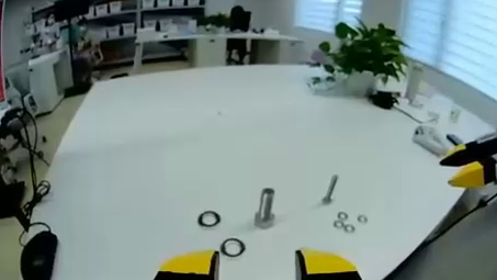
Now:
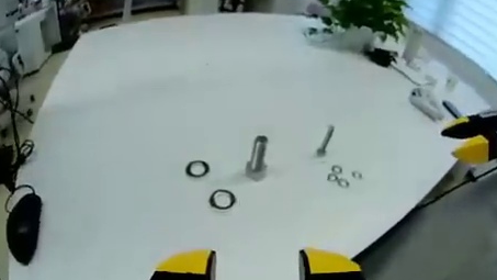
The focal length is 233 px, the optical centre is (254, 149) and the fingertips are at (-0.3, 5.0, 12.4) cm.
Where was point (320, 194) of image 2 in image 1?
[327, 240]
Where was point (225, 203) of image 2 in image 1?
[235, 251]
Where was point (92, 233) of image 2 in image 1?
[105, 272]
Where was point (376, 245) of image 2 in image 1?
out of view
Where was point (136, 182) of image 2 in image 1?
[149, 229]
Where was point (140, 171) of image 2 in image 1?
[154, 219]
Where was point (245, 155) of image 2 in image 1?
[253, 206]
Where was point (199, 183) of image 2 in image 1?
[210, 233]
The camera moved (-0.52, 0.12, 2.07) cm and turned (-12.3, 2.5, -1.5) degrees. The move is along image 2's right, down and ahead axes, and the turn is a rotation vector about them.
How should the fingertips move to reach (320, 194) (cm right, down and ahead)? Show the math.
Same point in image 1: (327, 240)
Lens distortion: too large to triangulate
Estimated depth: about 34.1 cm
Right of the camera: about 10.2 cm
Down from the camera: about 7.0 cm
Offset = (right, down, depth) - fingertips = (10.2, 7.0, 34.1) - (-0.3, 5.0, 12.4) = (10.5, 2.0, 21.7) cm
Between the fingers? no
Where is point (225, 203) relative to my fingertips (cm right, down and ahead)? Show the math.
Same point in image 1: (235, 251)
Lens distortion: small
With the camera's turn undone = (235, 251) rotated by (12.3, -2.5, 1.5) degrees = (224, 195)
Parallax in y = 195 - 203 = -8 px, too small to triangulate
Estimated depth: about 31.1 cm
Right of the camera: about -3.9 cm
Down from the camera: about 7.5 cm
Offset = (right, down, depth) - fingertips = (-3.9, 7.5, 31.1) - (-0.3, 5.0, 12.4) = (-3.6, 2.5, 18.7) cm
Between the fingers? no
